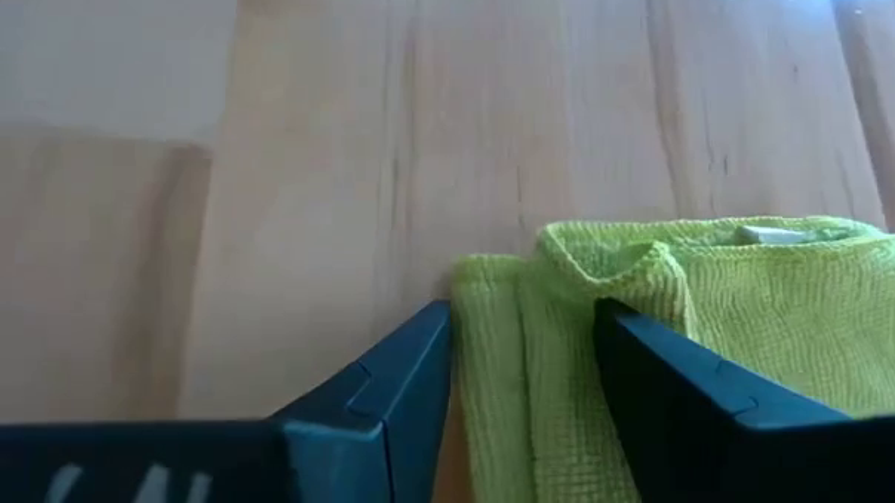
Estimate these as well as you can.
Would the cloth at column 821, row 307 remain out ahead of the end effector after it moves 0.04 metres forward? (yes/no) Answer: no
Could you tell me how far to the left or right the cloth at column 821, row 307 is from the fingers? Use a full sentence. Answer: The lateral shift required before the jaws line up with the cloth at column 821, row 307 is 0.086 metres to the right.
